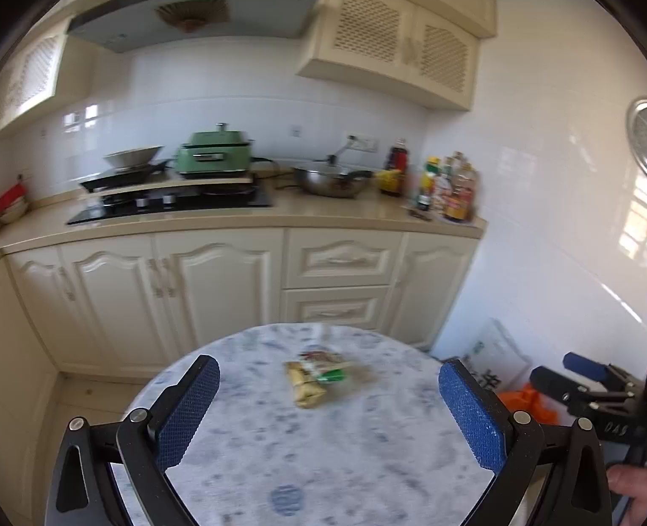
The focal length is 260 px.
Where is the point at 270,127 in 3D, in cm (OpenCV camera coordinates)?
(-24.5, -62.9, 109.4)

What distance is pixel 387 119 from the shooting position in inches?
47.26

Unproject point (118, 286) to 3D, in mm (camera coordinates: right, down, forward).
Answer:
(-692, 61, 693)

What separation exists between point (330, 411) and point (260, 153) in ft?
3.714

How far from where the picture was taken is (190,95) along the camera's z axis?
0.904m

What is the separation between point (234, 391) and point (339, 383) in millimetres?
156

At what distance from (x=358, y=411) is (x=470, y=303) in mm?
944

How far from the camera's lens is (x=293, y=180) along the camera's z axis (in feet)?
3.684

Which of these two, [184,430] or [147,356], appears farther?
[147,356]

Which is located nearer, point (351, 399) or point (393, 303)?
point (351, 399)

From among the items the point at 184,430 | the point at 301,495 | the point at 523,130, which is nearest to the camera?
the point at 184,430

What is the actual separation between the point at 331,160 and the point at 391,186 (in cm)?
33.9

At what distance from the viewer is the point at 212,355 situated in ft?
1.230

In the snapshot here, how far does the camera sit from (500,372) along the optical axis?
0.744 meters

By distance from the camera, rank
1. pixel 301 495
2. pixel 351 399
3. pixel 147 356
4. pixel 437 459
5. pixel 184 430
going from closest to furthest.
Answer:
pixel 184 430 → pixel 301 495 → pixel 437 459 → pixel 351 399 → pixel 147 356

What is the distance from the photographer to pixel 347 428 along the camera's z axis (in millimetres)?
296

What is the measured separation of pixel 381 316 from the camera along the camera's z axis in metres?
1.070

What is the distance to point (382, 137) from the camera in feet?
4.076

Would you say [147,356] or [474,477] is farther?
[147,356]

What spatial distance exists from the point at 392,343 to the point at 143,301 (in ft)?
2.628

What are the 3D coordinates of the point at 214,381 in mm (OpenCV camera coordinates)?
(-47, 49, 97)

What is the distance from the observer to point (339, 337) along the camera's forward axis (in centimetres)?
45.3

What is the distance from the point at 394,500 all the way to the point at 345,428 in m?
0.121
